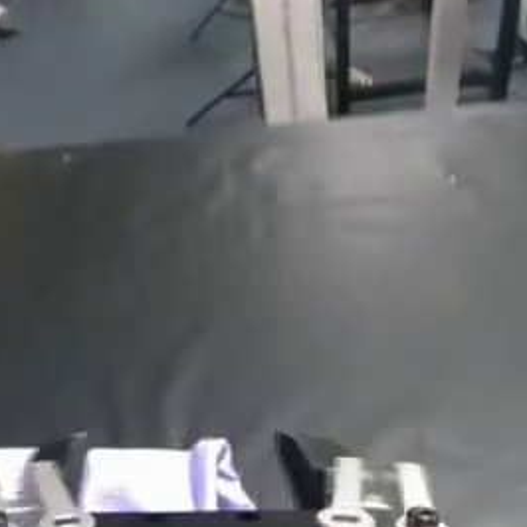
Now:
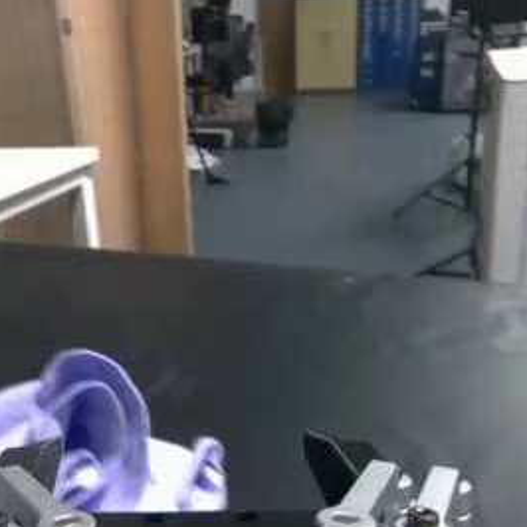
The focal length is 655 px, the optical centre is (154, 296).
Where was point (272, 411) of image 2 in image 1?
out of view
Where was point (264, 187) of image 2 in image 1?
[56, 30]
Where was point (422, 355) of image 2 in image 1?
[129, 250]
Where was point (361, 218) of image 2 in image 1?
[159, 48]
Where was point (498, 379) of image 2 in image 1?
[202, 265]
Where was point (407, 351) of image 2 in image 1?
[113, 249]
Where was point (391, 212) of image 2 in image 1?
[187, 36]
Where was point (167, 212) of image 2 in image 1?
out of view
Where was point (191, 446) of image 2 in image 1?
out of view
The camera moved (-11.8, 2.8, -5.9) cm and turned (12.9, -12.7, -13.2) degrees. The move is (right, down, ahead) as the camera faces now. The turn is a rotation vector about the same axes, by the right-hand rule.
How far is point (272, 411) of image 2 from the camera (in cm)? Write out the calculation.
In image 1: out of view, so can't triangulate
Depth ≈ 41.5 cm
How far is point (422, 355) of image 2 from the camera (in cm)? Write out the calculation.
In image 1: (129, 250)
Lens distortion: small
With the camera's turn undone = (129, 250) rotated by (-12.9, 12.7, 13.2) degrees = (270, 411)
Disparity in x = 270 - 422 = -152 px
Pixels from centre = 270 - 154 = 116 px
Depth = (focal length * move right - pixels from centre * move ahead) / disparity = (655 * (-11.8) - 116 * (-5.9)) / (-152) = (-7729 - (-684.4)) / (-152) = -7044.6 / (-152) = 46.3 cm
